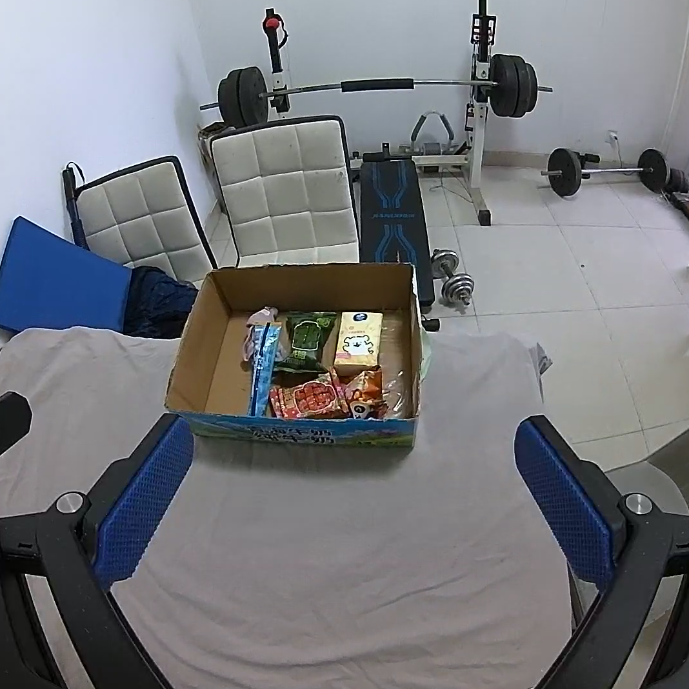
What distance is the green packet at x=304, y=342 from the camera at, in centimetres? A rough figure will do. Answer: About 58cm.
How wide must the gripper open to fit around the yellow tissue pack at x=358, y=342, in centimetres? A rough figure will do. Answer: It measures about 6cm.
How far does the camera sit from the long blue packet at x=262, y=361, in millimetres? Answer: Roughly 552mm.
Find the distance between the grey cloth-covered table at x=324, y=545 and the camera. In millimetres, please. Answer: About 426mm.
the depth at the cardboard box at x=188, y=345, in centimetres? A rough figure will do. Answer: Approximately 53cm.
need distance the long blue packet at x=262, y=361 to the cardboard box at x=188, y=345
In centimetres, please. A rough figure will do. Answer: They're about 11cm apart.
